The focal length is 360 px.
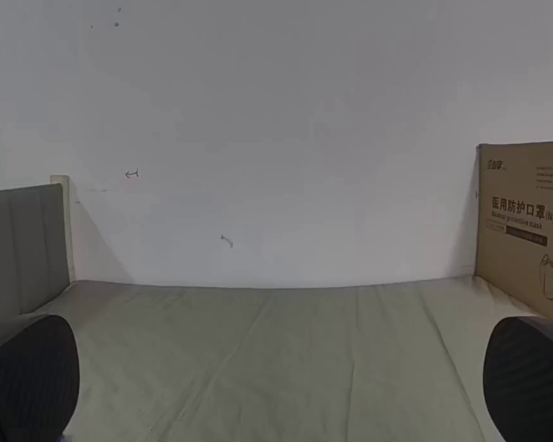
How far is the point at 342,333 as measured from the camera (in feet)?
2.980

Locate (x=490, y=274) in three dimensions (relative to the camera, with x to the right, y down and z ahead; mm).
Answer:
(763, 228, 1176)

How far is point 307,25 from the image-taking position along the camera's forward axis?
112.3cm

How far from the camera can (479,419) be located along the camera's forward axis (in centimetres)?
51.7

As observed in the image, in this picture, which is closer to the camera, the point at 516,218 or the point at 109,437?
the point at 109,437

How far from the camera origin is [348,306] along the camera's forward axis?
1.083 metres

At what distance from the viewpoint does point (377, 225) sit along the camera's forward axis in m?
1.251

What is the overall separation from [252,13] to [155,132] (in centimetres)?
53.8

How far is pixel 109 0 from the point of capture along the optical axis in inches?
42.75

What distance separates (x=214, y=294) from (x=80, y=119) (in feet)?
2.557

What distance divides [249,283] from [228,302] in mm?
166

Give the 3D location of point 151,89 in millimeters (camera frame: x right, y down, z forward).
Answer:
(-439, -444, 1153)

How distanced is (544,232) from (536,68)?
764mm

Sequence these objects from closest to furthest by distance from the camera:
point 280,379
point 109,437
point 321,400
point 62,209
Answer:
point 109,437 < point 321,400 < point 280,379 < point 62,209

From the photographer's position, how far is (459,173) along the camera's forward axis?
122.5 cm

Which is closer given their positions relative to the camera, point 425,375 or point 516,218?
point 425,375

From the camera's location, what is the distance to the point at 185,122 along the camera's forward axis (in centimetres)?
117.7

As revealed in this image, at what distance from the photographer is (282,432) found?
1.810 ft

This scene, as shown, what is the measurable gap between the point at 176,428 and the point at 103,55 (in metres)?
1.192

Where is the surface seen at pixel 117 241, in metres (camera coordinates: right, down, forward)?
(-0.570, 0.092, 1.241)

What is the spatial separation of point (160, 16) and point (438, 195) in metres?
1.202

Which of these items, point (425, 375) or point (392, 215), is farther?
point (392, 215)

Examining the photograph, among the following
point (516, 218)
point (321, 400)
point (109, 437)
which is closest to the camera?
point (109, 437)
